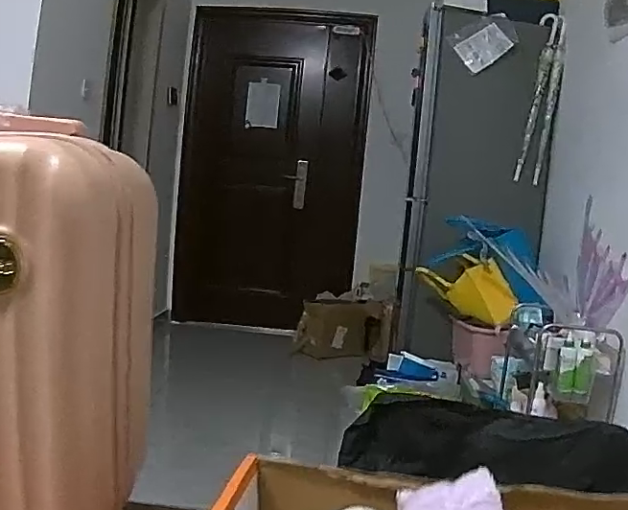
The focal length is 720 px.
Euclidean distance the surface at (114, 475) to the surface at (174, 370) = 11 feet
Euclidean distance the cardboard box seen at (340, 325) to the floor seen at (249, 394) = 3 feet
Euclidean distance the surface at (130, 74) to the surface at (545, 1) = 7 feet
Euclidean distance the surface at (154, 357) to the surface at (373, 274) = 5 feet
